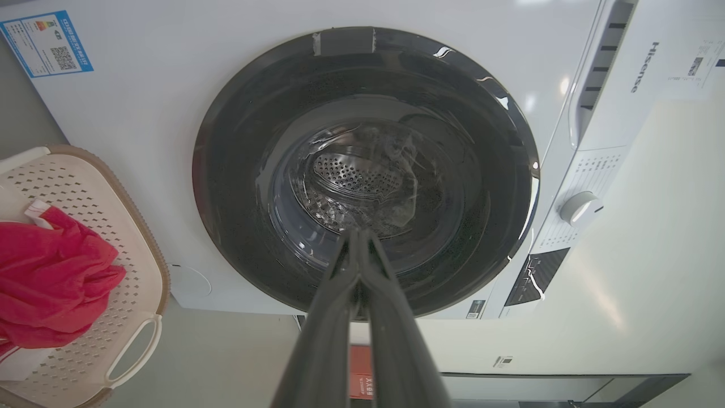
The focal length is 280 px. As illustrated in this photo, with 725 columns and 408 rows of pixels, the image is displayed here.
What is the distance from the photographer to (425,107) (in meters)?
0.34

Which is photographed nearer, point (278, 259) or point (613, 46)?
point (613, 46)

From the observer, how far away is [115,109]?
0.36 metres

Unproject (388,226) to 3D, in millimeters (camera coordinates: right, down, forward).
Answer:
(51, 19, 506)

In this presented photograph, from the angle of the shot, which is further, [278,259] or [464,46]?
[278,259]

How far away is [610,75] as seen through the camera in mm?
319

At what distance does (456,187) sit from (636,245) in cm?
55.7

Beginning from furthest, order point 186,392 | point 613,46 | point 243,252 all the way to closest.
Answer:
point 186,392 → point 243,252 → point 613,46

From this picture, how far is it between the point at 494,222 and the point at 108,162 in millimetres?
599

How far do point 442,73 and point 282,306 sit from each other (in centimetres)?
54.3

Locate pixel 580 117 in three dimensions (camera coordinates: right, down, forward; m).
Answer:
(0.295, -0.132, 0.362)

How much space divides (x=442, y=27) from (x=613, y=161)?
1.074ft

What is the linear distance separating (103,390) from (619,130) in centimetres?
76.4

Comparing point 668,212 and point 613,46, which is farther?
point 668,212

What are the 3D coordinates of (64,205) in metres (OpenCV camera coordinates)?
(-0.411, -0.014, 0.368)

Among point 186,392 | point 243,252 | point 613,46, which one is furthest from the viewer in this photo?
point 186,392

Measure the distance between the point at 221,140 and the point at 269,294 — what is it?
0.956 ft

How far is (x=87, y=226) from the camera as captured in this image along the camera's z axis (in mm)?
392

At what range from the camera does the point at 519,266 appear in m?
0.57

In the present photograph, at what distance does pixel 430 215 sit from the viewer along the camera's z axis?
0.47 metres

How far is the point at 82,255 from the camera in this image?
37.7 cm

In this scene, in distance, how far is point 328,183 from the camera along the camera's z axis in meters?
0.46

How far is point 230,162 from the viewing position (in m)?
0.37
